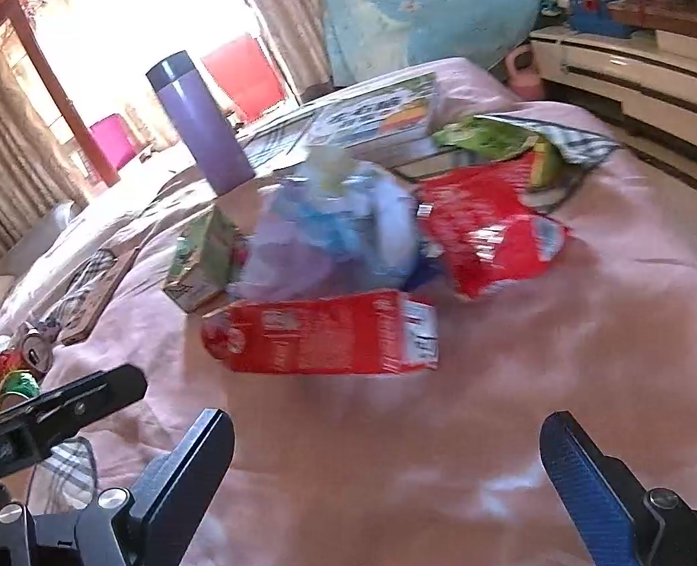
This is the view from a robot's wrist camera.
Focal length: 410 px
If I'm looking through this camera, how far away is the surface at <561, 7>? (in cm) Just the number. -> 112.3
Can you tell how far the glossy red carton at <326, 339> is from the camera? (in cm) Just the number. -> 16.1
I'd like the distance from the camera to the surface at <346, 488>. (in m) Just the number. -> 0.153
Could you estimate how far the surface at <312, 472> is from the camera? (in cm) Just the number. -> 16.6
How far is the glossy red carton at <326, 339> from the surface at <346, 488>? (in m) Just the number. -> 0.062
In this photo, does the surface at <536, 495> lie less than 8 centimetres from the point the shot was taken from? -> Nope.
